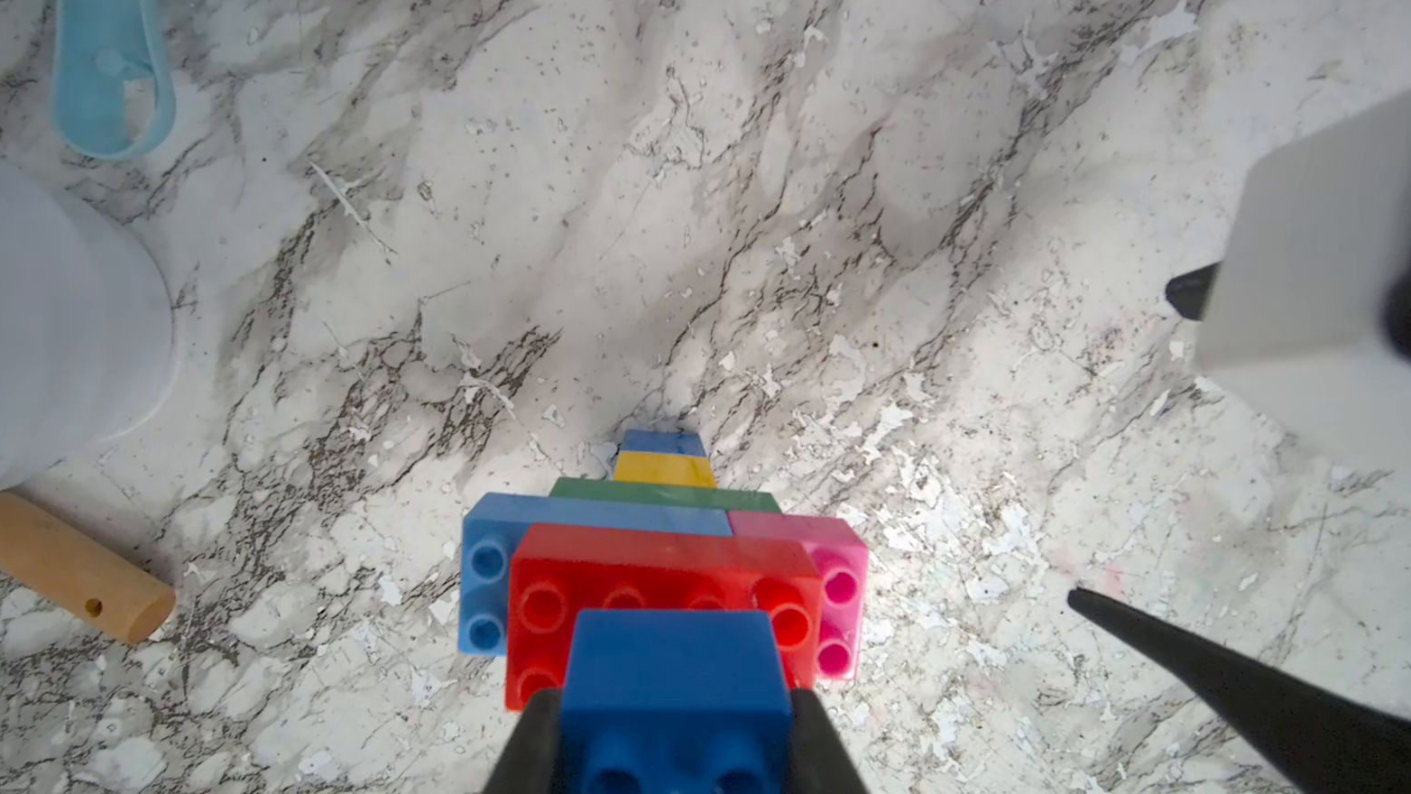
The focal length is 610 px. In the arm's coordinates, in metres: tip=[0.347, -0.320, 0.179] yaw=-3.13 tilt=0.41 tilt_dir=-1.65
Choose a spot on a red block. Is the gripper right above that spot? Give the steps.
Red block: at (576, 566)
Where the gripper would land: (659, 715)
Offset right in the image ~ -0.014 m
Offset up in the image ~ 0.017 m
Image right, in the arm's axes = (cos(yaw), sin(yaw)) = (cos(-3.13), sin(-3.13)) = (-1.000, -0.012)
Image up, in the arm's axes = (-sin(yaw), cos(yaw)) = (0.012, -1.000)
Move = offset right * image right + offset up * image up = -0.014 * (-1.000, -0.012) + 0.017 * (0.012, -1.000) = (0.014, -0.017) m
Goal = tip + move = (0.347, -0.320) + (0.014, -0.017) = (0.361, -0.337) m
Distance to move = sqrt(0.014**2 + (-0.017)**2) = 0.022 m
Lined up (within 0.02 m)? 0.022 >= 0.02, so no
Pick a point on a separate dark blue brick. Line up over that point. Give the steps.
Separate dark blue brick: at (678, 697)
Where the gripper would land: (659, 715)
Offset right in the image ~ 0.002 m
Offset up in the image ~ 0.014 m
Image right, in the arm's axes = (cos(yaw), sin(yaw)) = (cos(-3.13), sin(-3.13)) = (-1.000, -0.012)
Image up, in the arm's axes = (-sin(yaw), cos(yaw)) = (0.012, -1.000)
Move = offset right * image right + offset up * image up = 0.002 * (-1.000, -0.012) + 0.014 * (0.012, -1.000) = (-0.002, -0.014) m
Goal = tip + move = (0.347, -0.320) + (-0.002, -0.014) = (0.345, -0.334) m
Distance to move = sqrt((-0.002)**2 + (-0.014)**2) = 0.014 m
Lined up already (within 0.02 m)? 0.014 < 0.02, so yes
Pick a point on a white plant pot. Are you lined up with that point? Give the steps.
White plant pot: at (4, 306)
Where the gripper would land: (659, 715)
Offset right in the image ~ -0.180 m
Offset up in the image ~ 0.064 m
Image right, in the arm's axes = (cos(yaw), sin(yaw)) = (cos(-3.13), sin(-3.13)) = (-1.000, -0.012)
Image up, in the arm's axes = (-sin(yaw), cos(yaw)) = (0.012, -1.000)
Move = offset right * image right + offset up * image up = -0.180 * (-1.000, -0.012) + 0.064 * (0.012, -1.000) = (0.181, -0.062) m
Goal = tip + move = (0.347, -0.320) + (0.181, -0.062) = (0.528, -0.382) m
Distance to move = sqrt(0.181**2 + (-0.062)**2) = 0.191 m
Lined up (within 0.02 m)? 0.191 >= 0.02, so no
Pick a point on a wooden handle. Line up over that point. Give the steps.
Wooden handle: at (11, 531)
Where the gripper would land: (659, 715)
Offset right in the image ~ -0.247 m
Offset up in the image ~ -0.014 m (as if seen from straight overhead; perspective puts the point's pixel above the landing spot)
Image right, in the arm's axes = (cos(yaw), sin(yaw)) = (cos(-3.13), sin(-3.13)) = (-1.000, -0.012)
Image up, in the arm's axes = (-sin(yaw), cos(yaw)) = (0.012, -1.000)
Move = offset right * image right + offset up * image up = -0.247 * (-1.000, -0.012) + (-0.014) * (0.012, -1.000) = (0.247, 0.017) m
Goal = tip + move = (0.347, -0.320) + (0.247, 0.017) = (0.594, -0.303) m
Distance to move = sqrt(0.247**2 + 0.017**2) = 0.248 m
Lined up already (within 0.02 m)? 0.248 >= 0.02, so no
